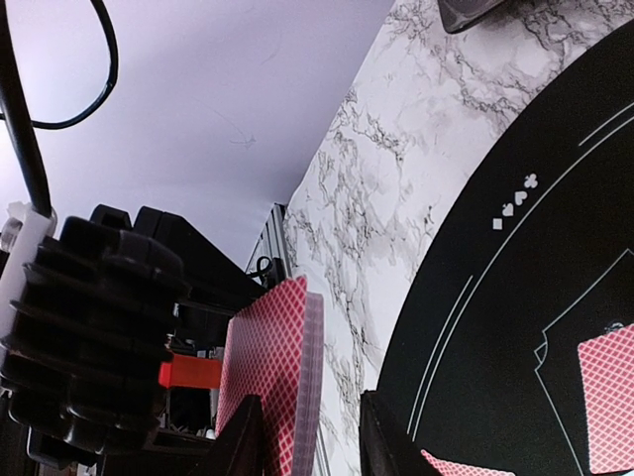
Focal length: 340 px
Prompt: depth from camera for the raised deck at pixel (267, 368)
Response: 10.1 cm

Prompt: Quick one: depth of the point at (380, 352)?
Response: 25.7 cm

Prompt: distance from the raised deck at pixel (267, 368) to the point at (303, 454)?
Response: 3.2 cm

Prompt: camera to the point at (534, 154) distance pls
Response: 16.2 cm

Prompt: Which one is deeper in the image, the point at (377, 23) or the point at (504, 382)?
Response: The point at (377, 23)

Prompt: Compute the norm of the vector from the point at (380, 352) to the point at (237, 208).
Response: 42.8 cm

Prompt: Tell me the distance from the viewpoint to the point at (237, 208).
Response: 61.4 cm

